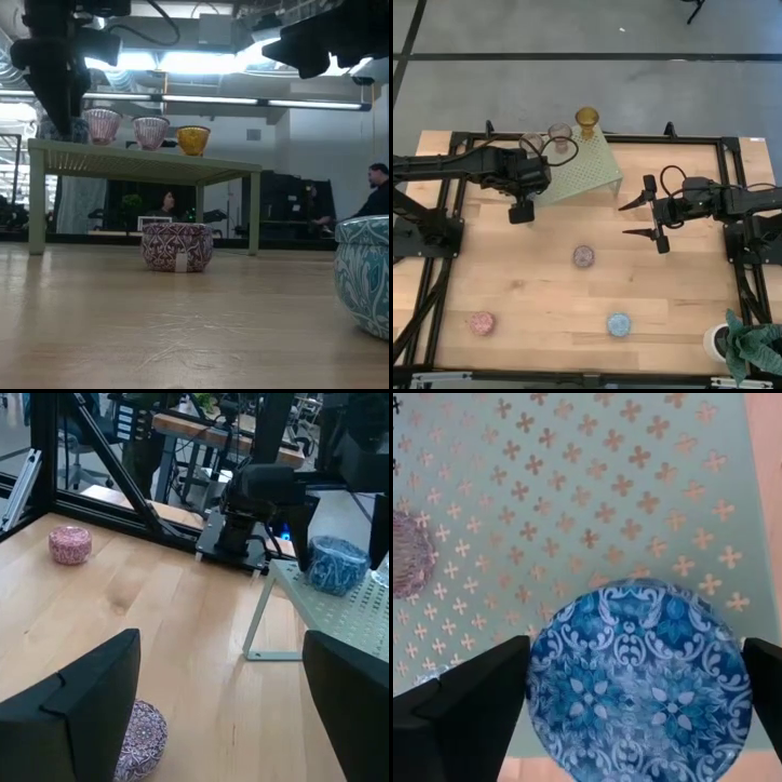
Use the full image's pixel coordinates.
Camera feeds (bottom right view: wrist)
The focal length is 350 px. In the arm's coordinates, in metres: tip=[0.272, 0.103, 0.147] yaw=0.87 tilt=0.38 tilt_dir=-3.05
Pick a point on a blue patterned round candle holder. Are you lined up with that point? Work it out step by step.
Blue patterned round candle holder: at (638, 680)
Spot straight below the gripper: (635, 652)
Offset right in the image ≈ 0.003 m
Offset up in the image ≈ -0.005 m
Image right, in the arm's axes = (cos(yaw), sin(yaw)) = (cos(0.87), sin(0.87)) = (0.645, 0.764)
Image up, in the arm's axes = (-sin(yaw), cos(yaw)) = (-0.764, 0.645)
Move = offset right × image right + offset up × image up = 0.003 × (0.645, 0.764) + (-0.005) × (-0.764, 0.645) = (0.006, -0.001) m
New position = tip + move = (0.272, 0.103) + (0.006, -0.001) = (0.278, 0.102) m
Length of the move = √(0.006² + (-0.001)²) = 0.006 m
Lined up (within 0.02 m)? 0.006 < 0.02, so yes
